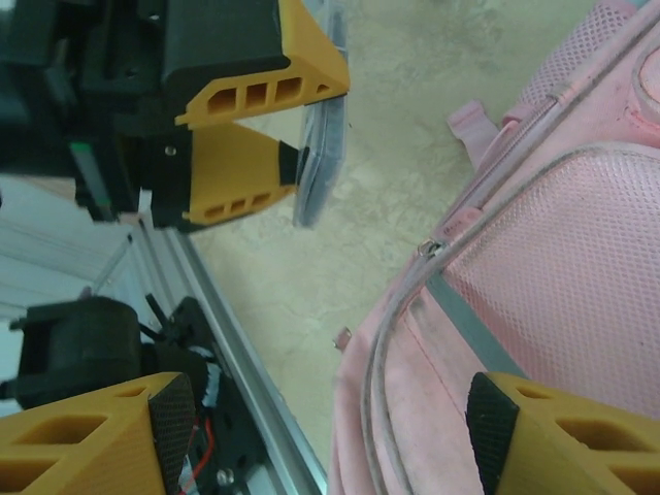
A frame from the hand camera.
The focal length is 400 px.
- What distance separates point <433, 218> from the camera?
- Estimated at 29.4 cm.
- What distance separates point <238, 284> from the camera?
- Estimated at 40.5 cm.
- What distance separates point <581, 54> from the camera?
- Estimated at 19.9 cm.
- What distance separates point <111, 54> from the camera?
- Estimated at 10.8 cm.
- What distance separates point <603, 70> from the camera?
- Estimated at 17.8 cm.
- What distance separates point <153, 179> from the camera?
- Estimated at 17.7 cm.
